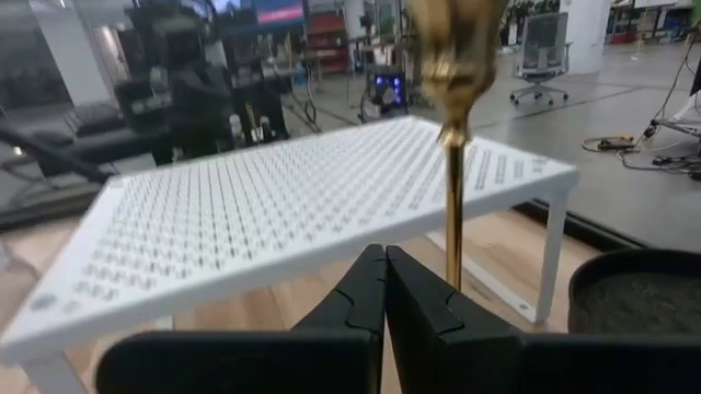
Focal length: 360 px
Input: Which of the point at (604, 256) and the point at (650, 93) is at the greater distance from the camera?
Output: point at (650, 93)
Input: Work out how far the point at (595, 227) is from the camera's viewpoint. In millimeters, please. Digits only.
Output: 383
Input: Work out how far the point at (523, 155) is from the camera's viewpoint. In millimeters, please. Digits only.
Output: 266
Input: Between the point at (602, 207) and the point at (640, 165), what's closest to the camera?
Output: point at (602, 207)
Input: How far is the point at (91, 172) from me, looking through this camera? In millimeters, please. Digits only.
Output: 600
